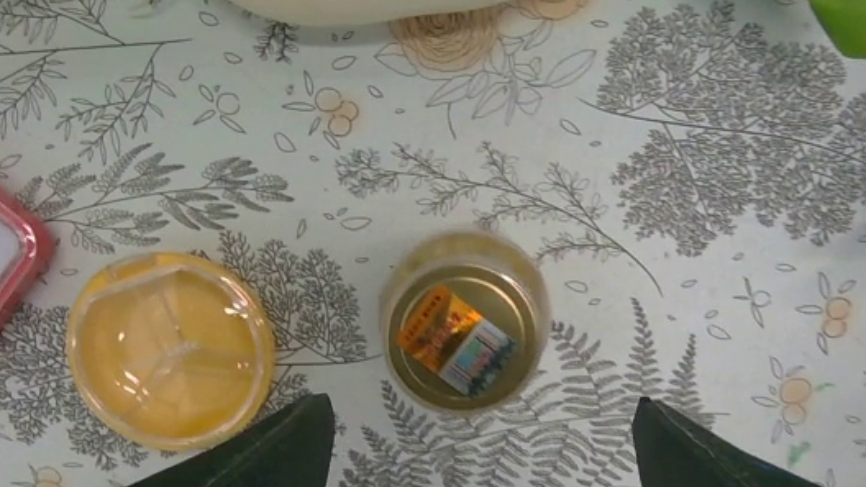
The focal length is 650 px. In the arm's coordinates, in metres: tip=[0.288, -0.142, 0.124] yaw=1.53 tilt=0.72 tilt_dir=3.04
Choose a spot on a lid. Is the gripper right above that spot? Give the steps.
Lid: pixel (171, 346)
Spot straight below the gripper: (481, 401)
Error right in the picture ≈ -0.114 m
Error up in the picture ≈ -0.001 m
Picture right, in the arm's axes = (cos(yaw), sin(yaw)) = (cos(1.53), sin(1.53)) = (0.041, 0.999)
Picture up, in the arm's axes = (-sin(yaw), cos(yaw)) = (-0.999, 0.041)
Move = error right × picture right + error up × picture up = -0.114 × (0.041, 0.999) + (-0.001) × (-0.999, 0.041) = (-0.004, -0.114) m
Target = tip + move = (0.288, -0.142) + (-0.004, -0.114) = (0.284, -0.256) m
Length of the move = √((-0.004)² + (-0.114)²) = 0.114 m
Lined up (within 0.02 m)? 0.114 ≥ 0.02, so no
